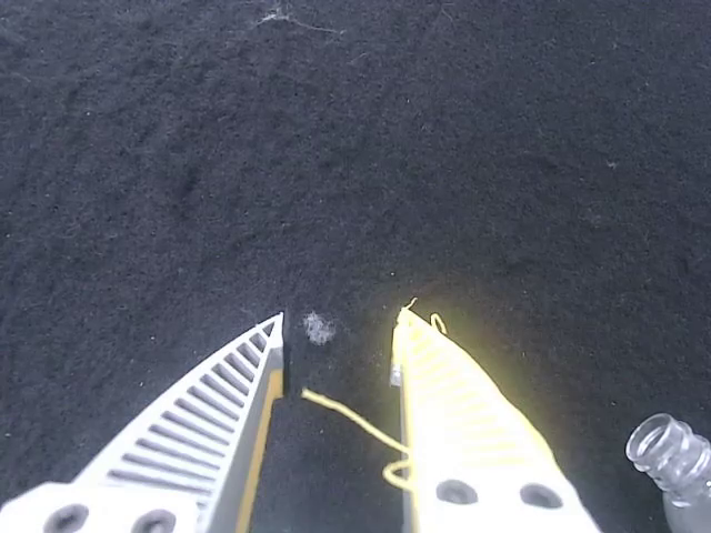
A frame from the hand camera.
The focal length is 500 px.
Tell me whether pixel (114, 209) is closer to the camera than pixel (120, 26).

yes

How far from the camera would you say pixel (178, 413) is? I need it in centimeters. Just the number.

9.6

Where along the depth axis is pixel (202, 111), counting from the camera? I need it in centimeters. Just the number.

20.6

